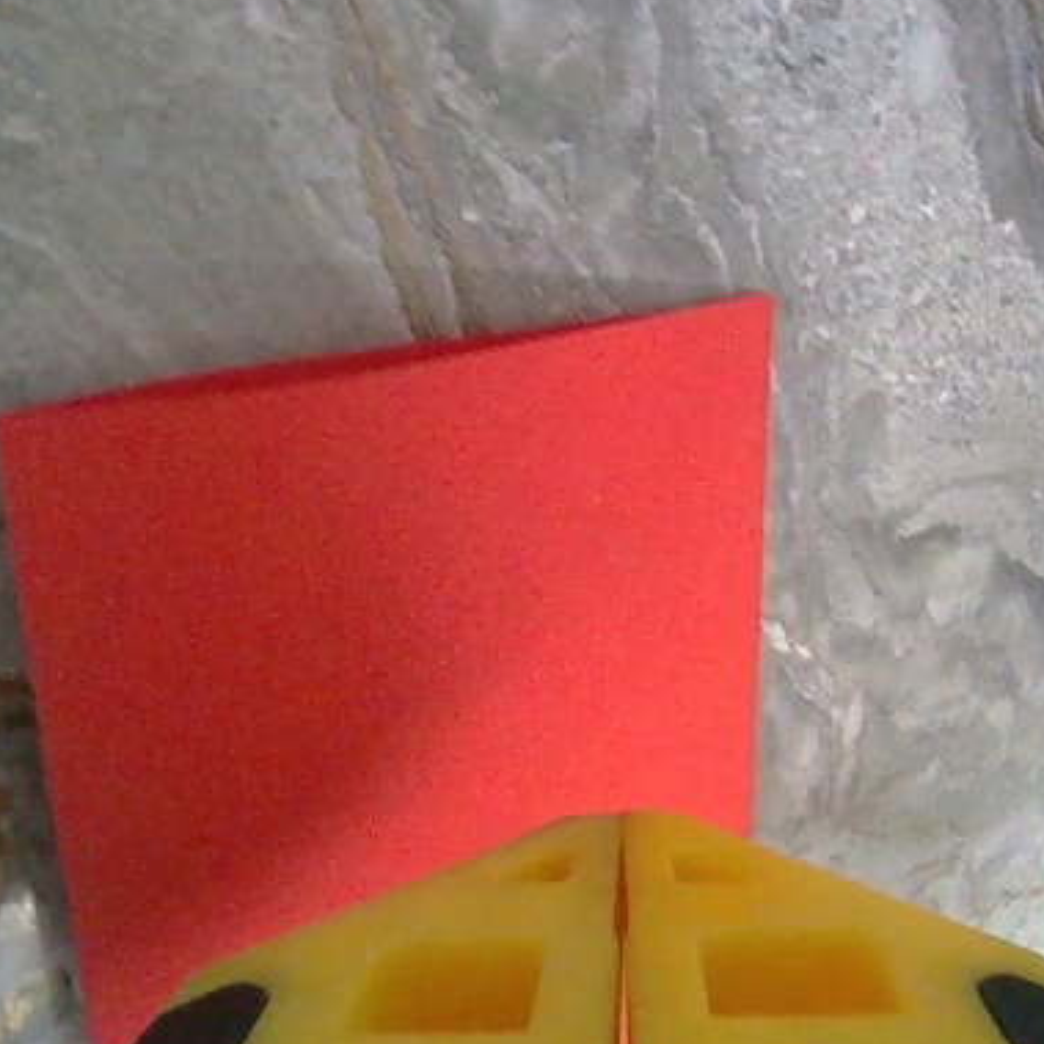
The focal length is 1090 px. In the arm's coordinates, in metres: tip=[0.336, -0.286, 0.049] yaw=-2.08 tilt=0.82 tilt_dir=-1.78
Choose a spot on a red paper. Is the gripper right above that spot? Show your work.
Red paper: at (376, 615)
Going straight down, the gripper lands at: (404, 748)
Offset right in the image ≈ -0.003 m
Offset up in the image ≈ 0.016 m
Image right, in the arm's axes = (cos(yaw), sin(yaw)) = (cos(-2.08), sin(-2.08)) = (-0.487, -0.873)
Image up, in the arm's axes = (-sin(yaw), cos(yaw)) = (0.873, -0.487)
Move = offset right × image right + offset up × image up = -0.003 × (-0.487, -0.873) + 0.016 × (0.873, -0.487) = (0.015, -0.005) m
Goal = tip + move = (0.336, -0.286) + (0.015, -0.005) = (0.351, -0.291) m
Distance to move = √(0.015² + (-0.005)²) = 0.016 m
Lined up (within 0.02 m)? 0.016 < 0.02, so yes
